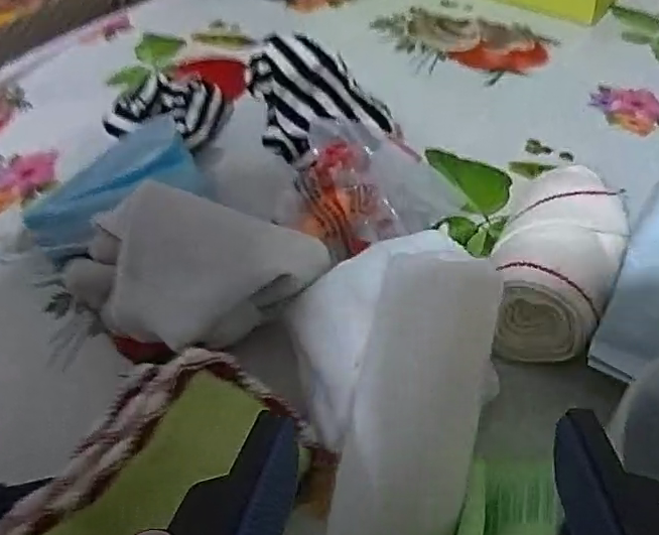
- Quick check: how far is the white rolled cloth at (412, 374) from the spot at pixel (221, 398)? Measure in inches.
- 2.4 inches
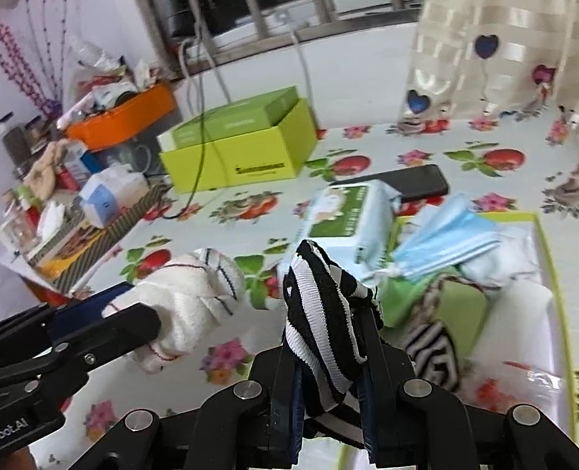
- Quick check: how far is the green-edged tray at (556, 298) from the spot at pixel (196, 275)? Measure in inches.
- 10.4 inches
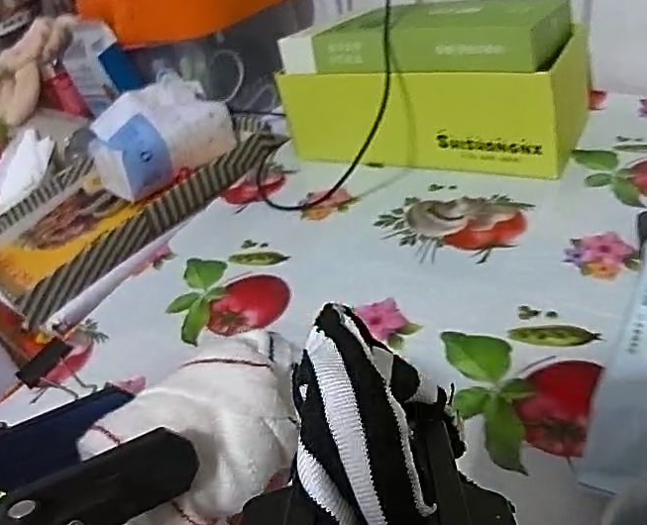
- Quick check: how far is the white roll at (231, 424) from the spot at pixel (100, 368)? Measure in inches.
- 12.1 inches
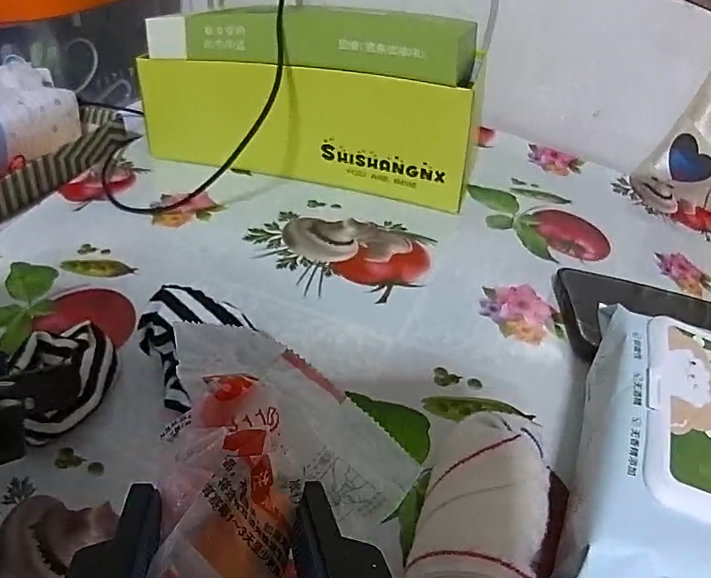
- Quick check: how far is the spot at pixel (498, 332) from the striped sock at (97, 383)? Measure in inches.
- 8.4 inches
